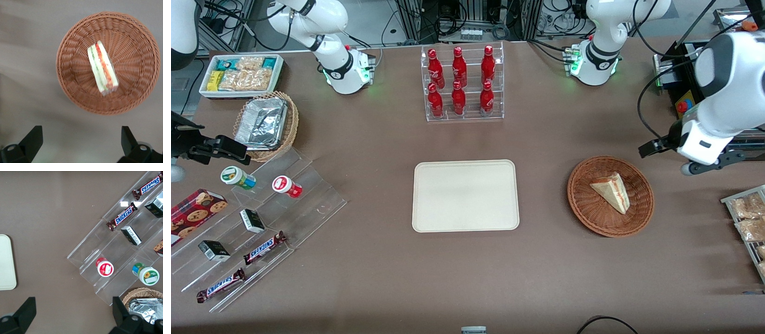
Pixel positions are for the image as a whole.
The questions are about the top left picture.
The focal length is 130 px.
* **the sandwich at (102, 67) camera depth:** 340 mm.
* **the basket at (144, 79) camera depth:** 405 mm.
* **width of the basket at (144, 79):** 289 mm.
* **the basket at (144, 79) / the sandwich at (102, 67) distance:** 148 mm.
